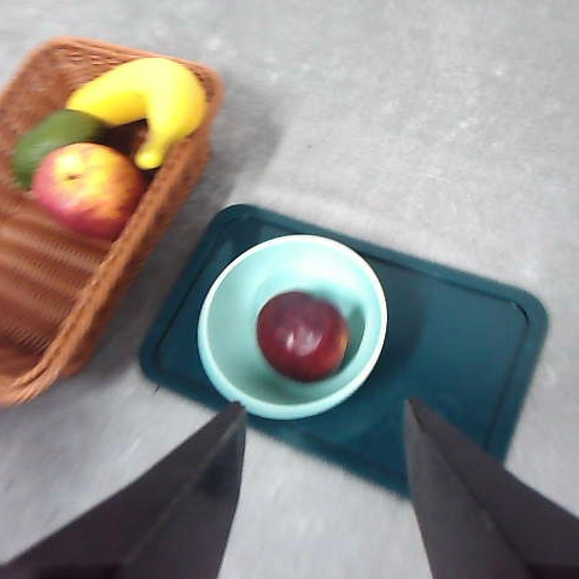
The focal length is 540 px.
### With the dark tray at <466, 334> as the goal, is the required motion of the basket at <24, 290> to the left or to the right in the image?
right

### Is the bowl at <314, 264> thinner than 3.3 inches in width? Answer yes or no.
No

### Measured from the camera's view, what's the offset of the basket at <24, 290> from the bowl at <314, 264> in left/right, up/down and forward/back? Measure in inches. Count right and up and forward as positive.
(-9.3, -0.7, 2.6)

